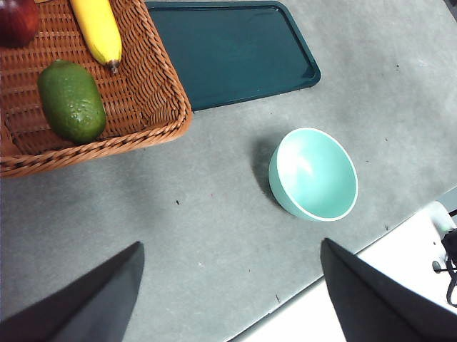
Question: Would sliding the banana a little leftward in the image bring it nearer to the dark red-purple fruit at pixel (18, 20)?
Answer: yes

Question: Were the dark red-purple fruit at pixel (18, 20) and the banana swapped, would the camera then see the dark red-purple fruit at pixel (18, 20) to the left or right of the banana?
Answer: right

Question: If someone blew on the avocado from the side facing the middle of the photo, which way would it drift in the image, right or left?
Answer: left

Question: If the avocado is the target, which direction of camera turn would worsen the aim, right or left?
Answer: right

